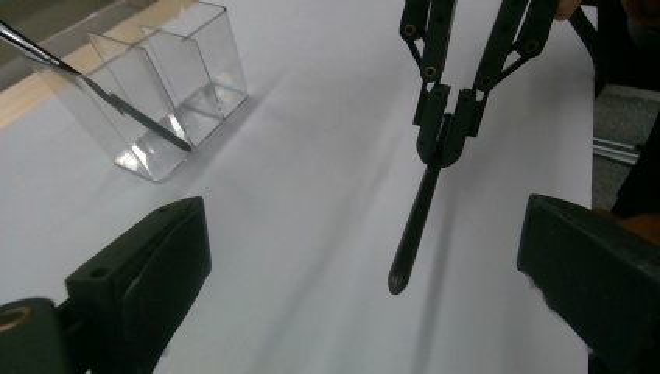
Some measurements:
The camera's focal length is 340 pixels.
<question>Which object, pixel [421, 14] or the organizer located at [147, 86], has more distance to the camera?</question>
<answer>Looks like the organizer located at [147, 86].</answer>
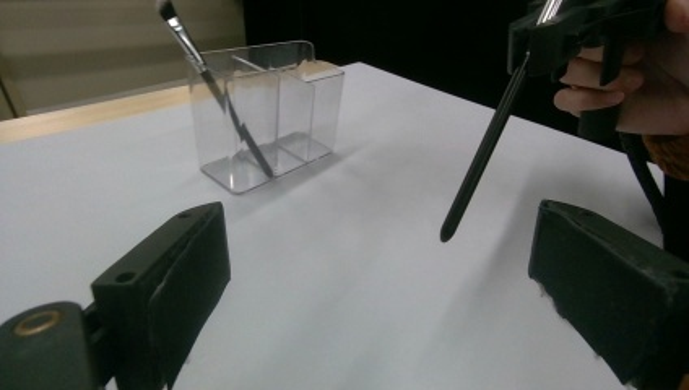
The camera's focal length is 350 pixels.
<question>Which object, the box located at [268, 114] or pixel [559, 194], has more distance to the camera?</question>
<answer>Looks like pixel [559, 194].</answer>
